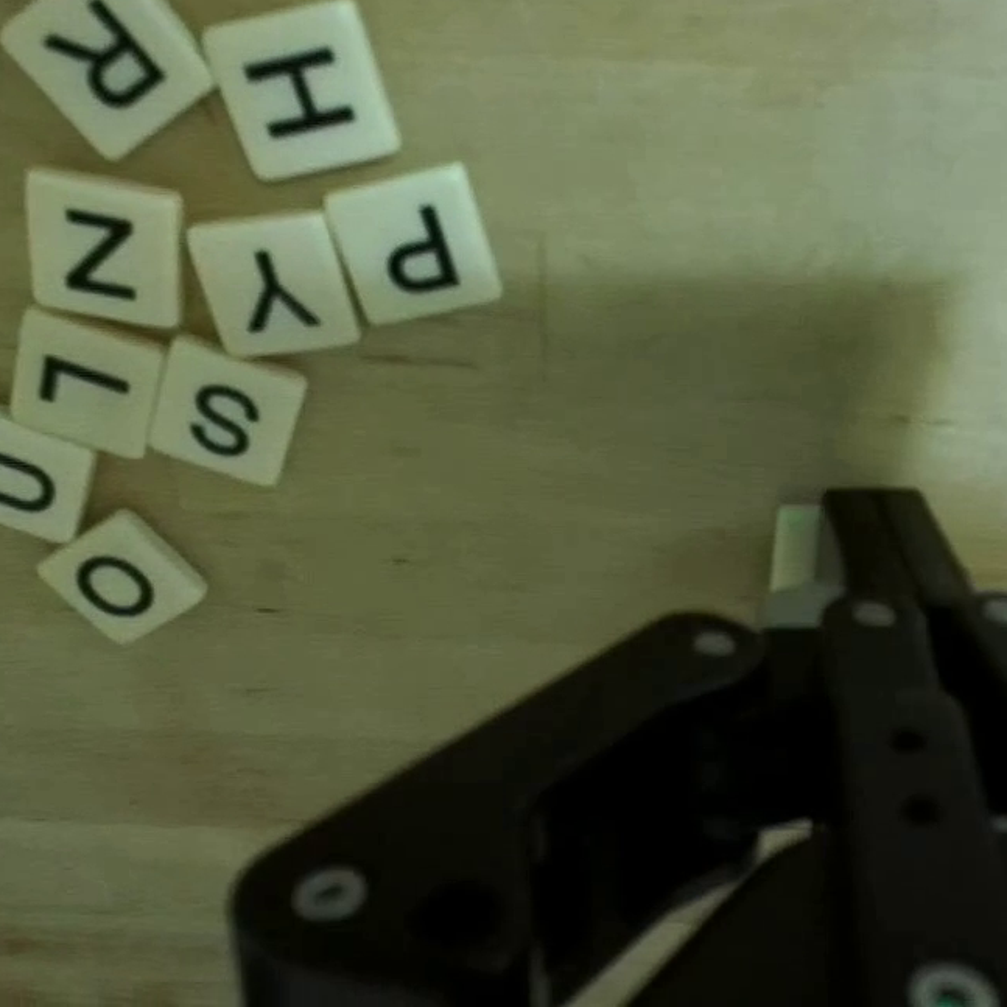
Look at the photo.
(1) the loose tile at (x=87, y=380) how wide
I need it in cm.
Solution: ~1.9 cm.
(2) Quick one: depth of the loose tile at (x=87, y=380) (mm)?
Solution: ~158 mm.
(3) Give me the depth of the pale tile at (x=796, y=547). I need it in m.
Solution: ~0.177 m.
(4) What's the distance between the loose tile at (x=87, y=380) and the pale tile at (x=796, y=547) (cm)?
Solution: ~10.5 cm.
